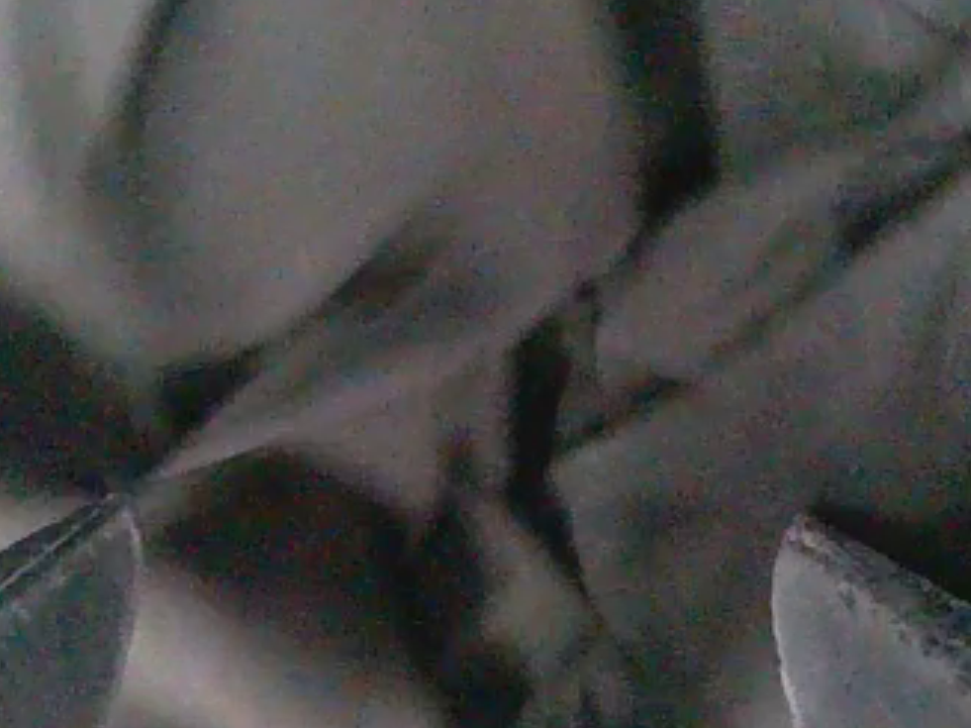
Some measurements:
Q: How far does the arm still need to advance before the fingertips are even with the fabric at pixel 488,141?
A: 1.1 in
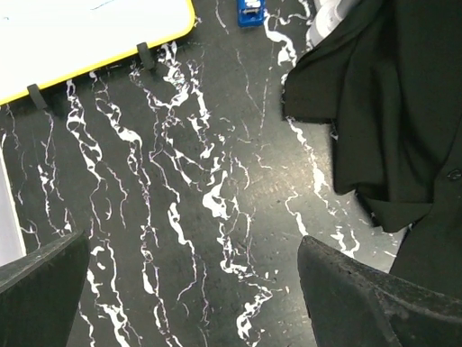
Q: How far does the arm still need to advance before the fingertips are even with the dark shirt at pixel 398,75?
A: 9.7 in
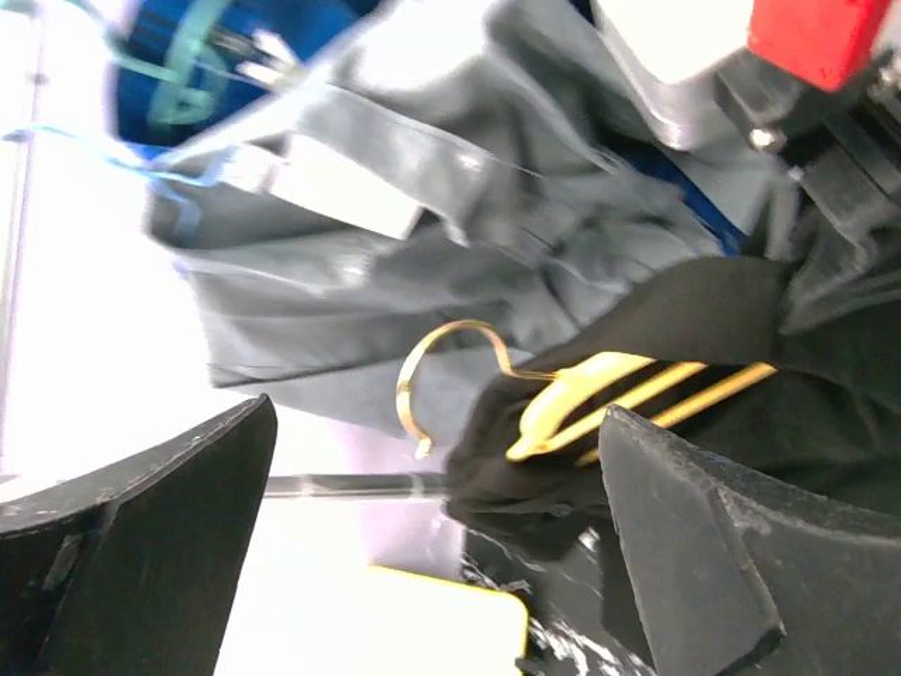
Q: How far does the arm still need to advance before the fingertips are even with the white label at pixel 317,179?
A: 8.5 in
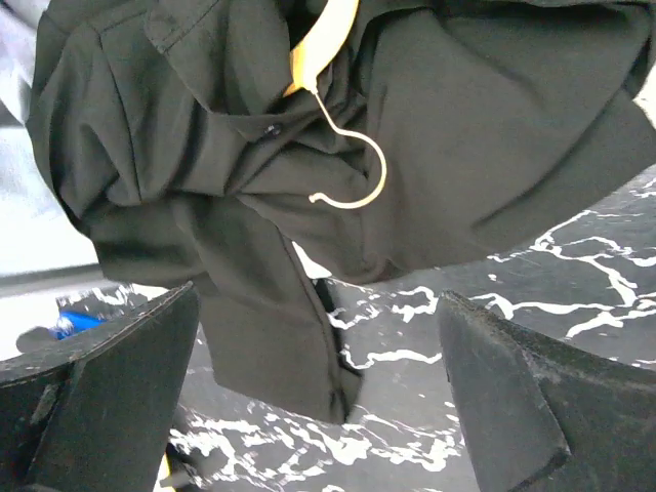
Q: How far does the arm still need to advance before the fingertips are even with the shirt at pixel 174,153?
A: 6.1 in
